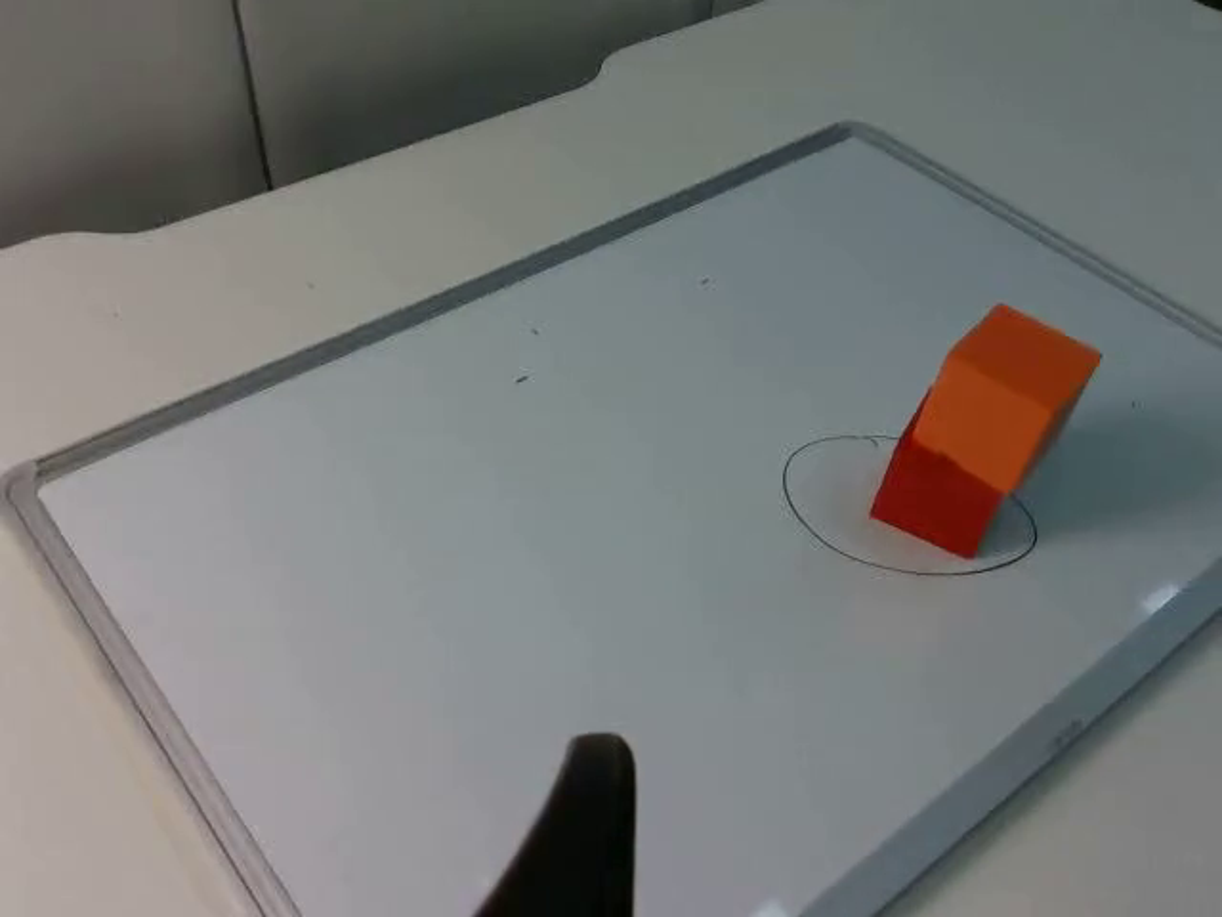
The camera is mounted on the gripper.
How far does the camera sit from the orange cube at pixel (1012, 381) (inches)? approximately 18.8 inches
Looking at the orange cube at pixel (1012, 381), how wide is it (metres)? approximately 0.052 metres
